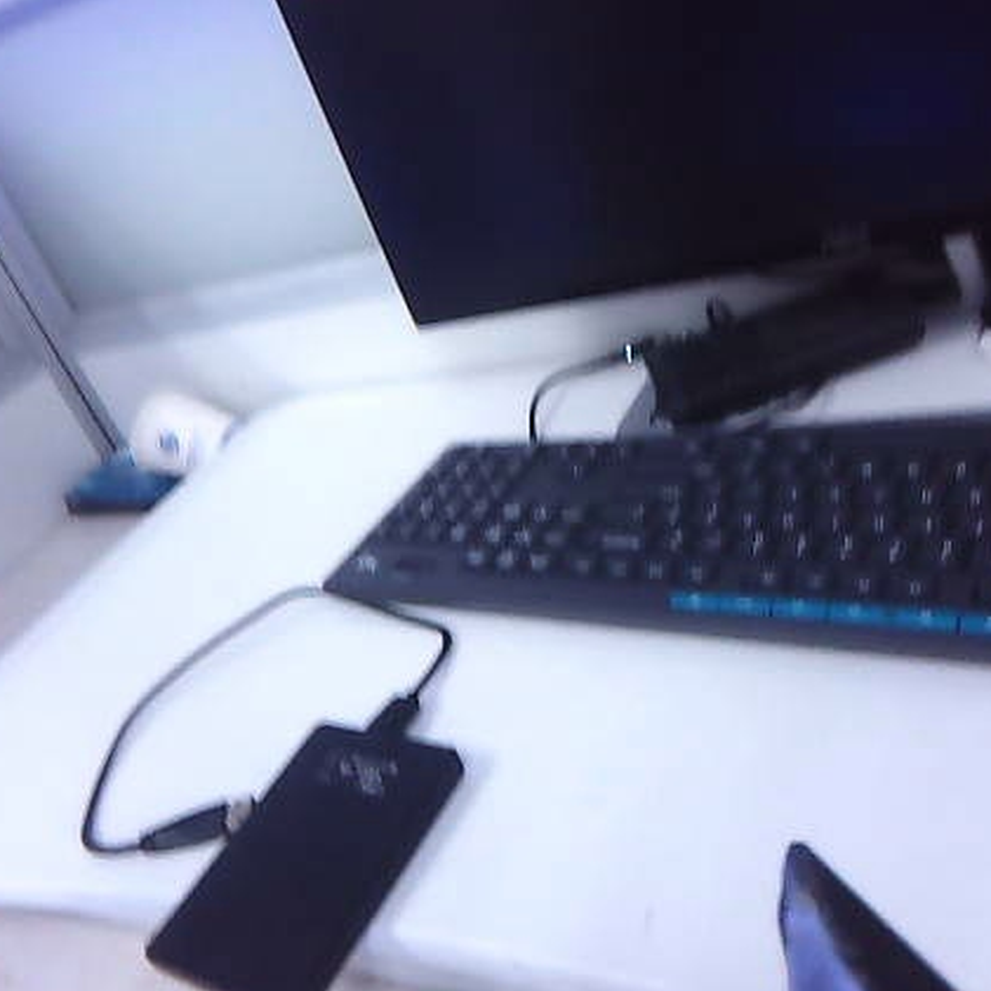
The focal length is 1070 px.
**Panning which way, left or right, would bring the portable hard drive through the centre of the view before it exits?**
left

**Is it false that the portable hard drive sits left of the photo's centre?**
no

